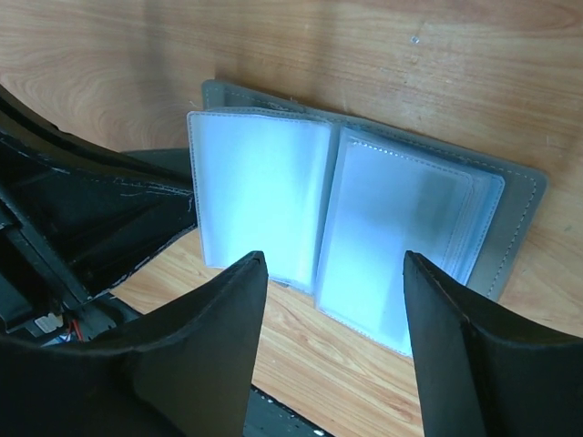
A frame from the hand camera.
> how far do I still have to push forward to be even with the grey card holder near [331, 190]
1.4 inches
